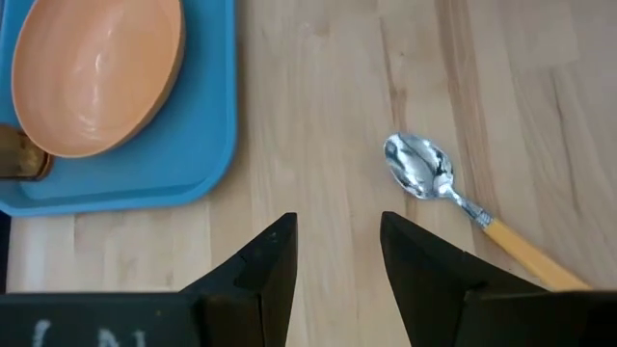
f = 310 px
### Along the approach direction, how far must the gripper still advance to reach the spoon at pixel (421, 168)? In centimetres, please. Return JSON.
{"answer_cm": 13.0}

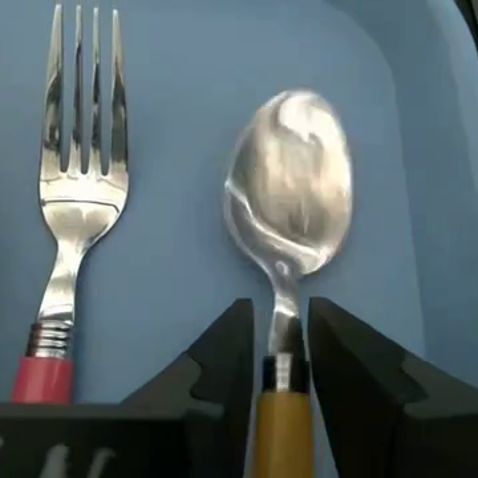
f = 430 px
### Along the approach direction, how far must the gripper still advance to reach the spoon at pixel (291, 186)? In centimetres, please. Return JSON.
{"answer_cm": 1.4}

